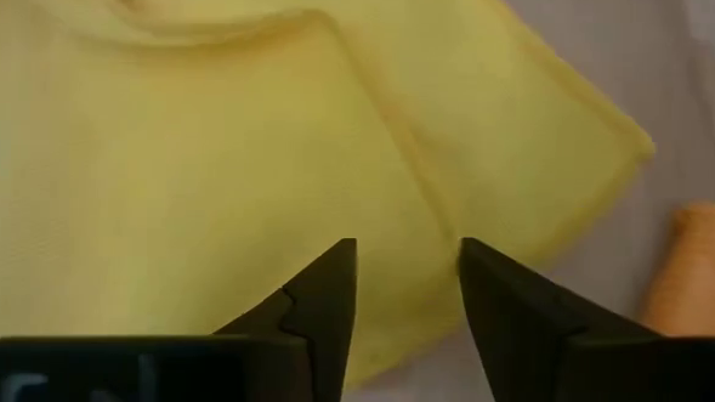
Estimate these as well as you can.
Tell the distance of the fingers tips to the orange towel near (708, 300).
Answer: 7.9 cm
How much do the fingers need to go left or right to get in line with the yellow towel near (251, 111)?
Answer: left: 5.5 cm
how far up or down should you move the gripper, in its own frame, to line up on the yellow towel near (251, 111)?
Answer: up: 3.2 cm
